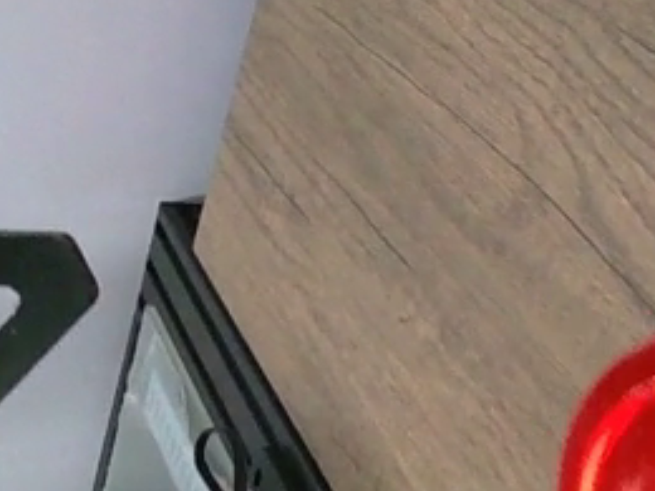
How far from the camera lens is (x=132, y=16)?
0.572 metres

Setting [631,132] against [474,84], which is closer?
[631,132]

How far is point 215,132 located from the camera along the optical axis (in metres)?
0.635

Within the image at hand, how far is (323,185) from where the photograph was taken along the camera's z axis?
1.510ft

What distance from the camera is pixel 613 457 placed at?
127mm

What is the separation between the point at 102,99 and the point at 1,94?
0.055 m

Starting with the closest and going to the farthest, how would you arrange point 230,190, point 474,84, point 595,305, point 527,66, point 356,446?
point 595,305, point 527,66, point 474,84, point 356,446, point 230,190

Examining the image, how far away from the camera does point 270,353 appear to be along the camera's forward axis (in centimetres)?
50.5

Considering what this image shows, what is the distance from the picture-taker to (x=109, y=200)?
632 millimetres

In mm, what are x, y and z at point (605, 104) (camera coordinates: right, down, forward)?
(87, -43, 305)

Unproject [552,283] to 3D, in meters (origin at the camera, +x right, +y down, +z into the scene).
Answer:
(0.075, 0.013, 0.323)

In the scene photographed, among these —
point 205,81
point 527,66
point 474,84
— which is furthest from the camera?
point 205,81

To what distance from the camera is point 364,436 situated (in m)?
0.425

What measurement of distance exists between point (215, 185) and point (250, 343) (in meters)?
0.099

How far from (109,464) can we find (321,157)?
37.8cm

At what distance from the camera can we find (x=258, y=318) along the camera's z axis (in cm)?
51.8

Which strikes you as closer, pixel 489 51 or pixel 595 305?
pixel 595 305

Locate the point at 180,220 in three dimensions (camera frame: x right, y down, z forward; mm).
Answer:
(-91, -14, 632)

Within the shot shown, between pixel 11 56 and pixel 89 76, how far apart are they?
1.72 inches

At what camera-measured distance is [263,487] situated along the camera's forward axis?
0.490 meters

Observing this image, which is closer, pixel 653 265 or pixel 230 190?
pixel 653 265

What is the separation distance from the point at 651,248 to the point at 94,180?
0.411m

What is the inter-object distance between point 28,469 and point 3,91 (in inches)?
12.01
